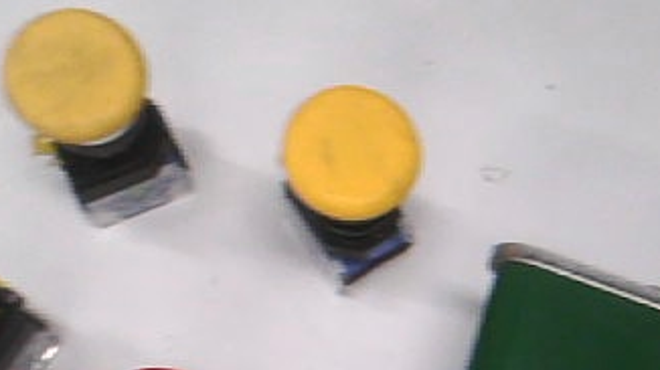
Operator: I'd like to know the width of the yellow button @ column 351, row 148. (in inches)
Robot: The yellow button @ column 351, row 148: about 1.4 in.
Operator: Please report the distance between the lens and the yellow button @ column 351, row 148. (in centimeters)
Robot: Looks like 26.5 cm.
